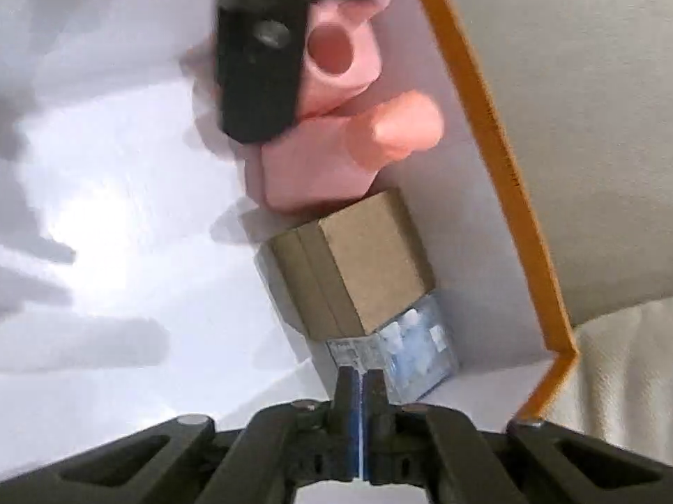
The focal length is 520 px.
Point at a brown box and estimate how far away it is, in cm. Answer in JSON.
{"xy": [354, 267], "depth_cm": 21.3}
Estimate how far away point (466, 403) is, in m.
0.204
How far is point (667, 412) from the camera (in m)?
0.235
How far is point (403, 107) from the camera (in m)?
0.191
